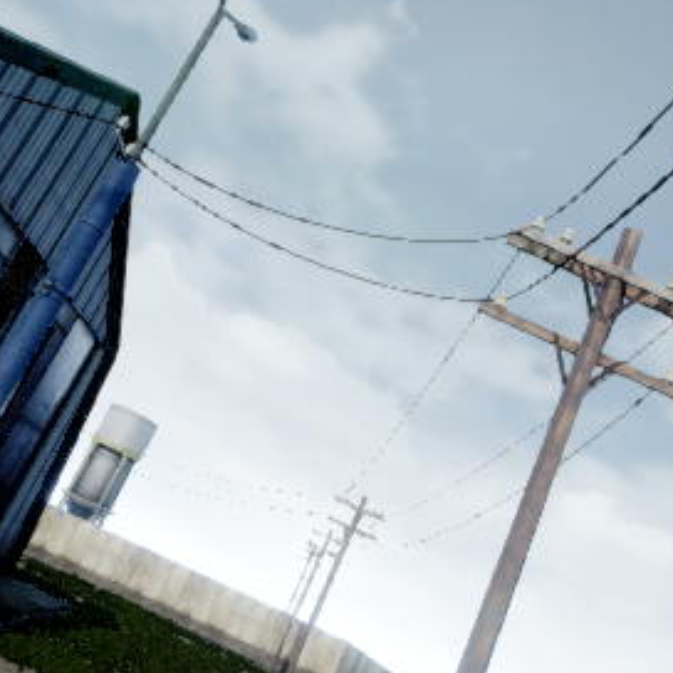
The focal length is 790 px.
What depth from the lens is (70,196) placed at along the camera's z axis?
2612 cm

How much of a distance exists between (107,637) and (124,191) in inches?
1162

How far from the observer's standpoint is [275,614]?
176ft

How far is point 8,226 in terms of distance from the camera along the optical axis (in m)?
22.8

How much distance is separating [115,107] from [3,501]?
16059 mm

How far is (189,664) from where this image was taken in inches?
1432

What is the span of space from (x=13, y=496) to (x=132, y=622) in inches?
528

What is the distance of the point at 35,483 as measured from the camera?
34.2m

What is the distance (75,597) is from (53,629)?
11.6 metres

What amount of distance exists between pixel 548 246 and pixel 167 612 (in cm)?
5099

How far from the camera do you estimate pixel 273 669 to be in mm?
54302

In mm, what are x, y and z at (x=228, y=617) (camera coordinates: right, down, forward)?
(-7385, 19448, 53433)

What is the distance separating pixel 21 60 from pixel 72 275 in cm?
1573

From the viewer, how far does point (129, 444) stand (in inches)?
2462

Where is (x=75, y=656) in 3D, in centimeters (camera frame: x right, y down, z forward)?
(-862, 1066, 2569)

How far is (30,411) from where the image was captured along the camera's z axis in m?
30.3

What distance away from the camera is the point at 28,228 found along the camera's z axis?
2434cm

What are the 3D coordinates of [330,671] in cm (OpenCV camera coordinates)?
(-42, 2306, 5283)
